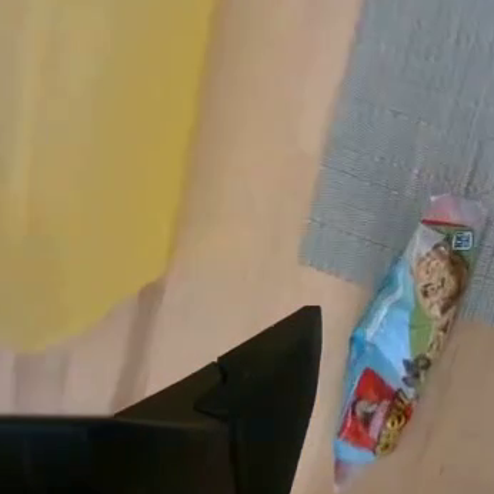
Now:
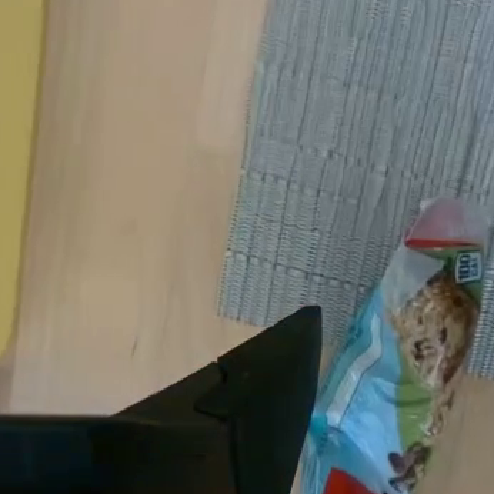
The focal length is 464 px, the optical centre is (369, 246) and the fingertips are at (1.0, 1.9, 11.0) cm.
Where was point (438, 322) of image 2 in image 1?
[439, 273]
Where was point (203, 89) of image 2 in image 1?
[300, 111]
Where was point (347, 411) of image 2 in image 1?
[378, 331]
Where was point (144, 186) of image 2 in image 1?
[257, 172]
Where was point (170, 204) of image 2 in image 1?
[273, 185]
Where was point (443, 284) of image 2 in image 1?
[443, 250]
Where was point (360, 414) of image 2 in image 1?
[386, 333]
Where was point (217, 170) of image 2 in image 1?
[306, 165]
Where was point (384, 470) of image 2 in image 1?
[399, 371]
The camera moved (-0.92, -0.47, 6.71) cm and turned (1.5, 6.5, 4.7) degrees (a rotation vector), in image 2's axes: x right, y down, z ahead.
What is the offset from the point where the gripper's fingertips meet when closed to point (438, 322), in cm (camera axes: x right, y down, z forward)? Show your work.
Match in image 1: (439, 273)
Lens distortion: small
With the camera's turn undone = (439, 273) rotated by (-1.5, -6.5, -4.7) degrees = (388, 281)
Shift in x = 388 − 438 = -50 px
Pixels from centre = 388 − 369 = 19 px
Depth = (focal length × move right − pixels from centre × move ahead) / shift = (464 × (-0.92) − 19 × 6.71) / (-50) = (-426.88 − 127.49) / (-50) = -554.37 / (-50) = 11.1 cm
Right of the camera = (x − centre x) × depth / focal length = (438 − 369) × 11.1 / 464 = 1.7 cm
Down from the camera = (y − centre y) × depth / focal length = (322 − 246) × 11.1 / 464 = 1.8 cm
From the fingertips = (right, down, depth) − fingertips = (1.7, 1.8, 11.1) − (1.0, 1.9, 11.0) = (0.7, -0.1, 0.1) cm
Between the fingers? yes
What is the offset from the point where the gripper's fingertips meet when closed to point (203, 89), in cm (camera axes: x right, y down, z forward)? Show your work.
Match in image 1: (300, 111)
Lens distortion: small
With the camera's turn undone = (300, 111) rotated by (-1.5, -6.5, -4.7) degrees = (235, 129)
Shift in y = 129 − 89 = 40 px
Pixels from centre = 129 − 246 = -117 px
Depth = (focal length × move down − pixels from centre × move ahead) / shift = (464 × (-0.47) − (-117) × 6.71) / 40 = (-218.08 − (-785.07)) / 40 = 566.99 / 40 = 14.2 cm
Right of the camera = (x − centre x) × depth / focal length = (203 − 369) × 14.2 / 464 = -5.1 cm
Down from the camera = (y − centre y) × depth / focal length = (89 − 246) × 14.2 / 464 = -4.8 cm
From the fingertips = (right, down, depth) − fingertips = (-5.1, -4.8, 14.2) − (1.0, 1.9, 11.0) = (-6.1, -6.7, 3.2) cm
Between the fingers? no
